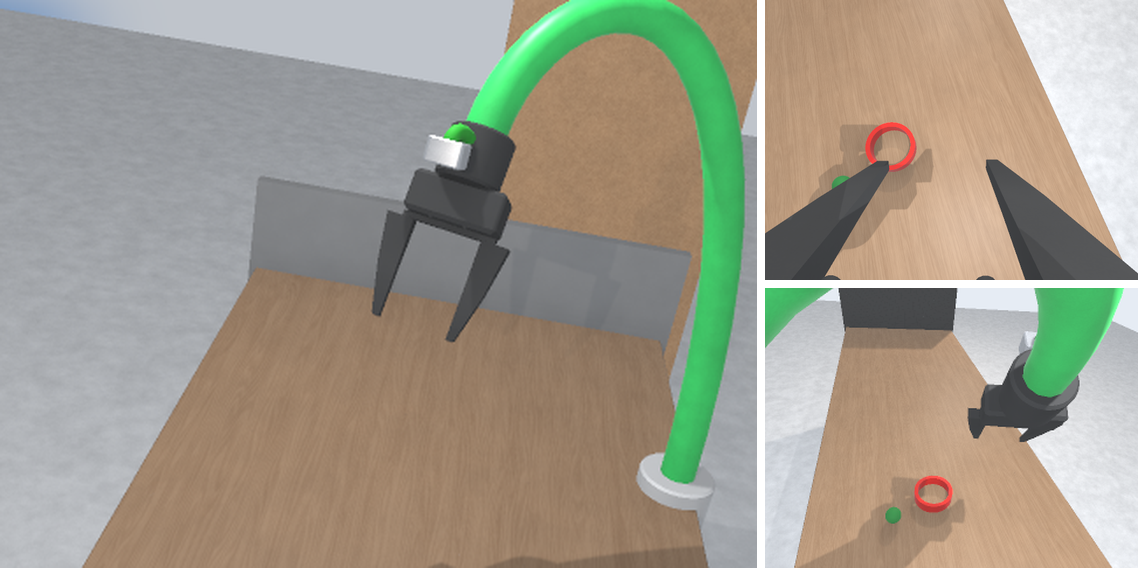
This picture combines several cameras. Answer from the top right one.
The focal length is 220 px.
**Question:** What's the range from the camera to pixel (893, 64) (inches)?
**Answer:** Approximately 19.0 in

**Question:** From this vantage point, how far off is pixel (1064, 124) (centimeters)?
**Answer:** Approximately 117.0 cm

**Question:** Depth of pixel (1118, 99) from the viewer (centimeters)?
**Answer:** Approximately 122.2 cm

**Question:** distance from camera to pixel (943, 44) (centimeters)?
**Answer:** Approximately 50.1 cm

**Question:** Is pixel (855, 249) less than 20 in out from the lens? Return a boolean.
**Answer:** True

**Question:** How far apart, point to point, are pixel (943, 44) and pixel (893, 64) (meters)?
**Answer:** Approximately 0.123 m

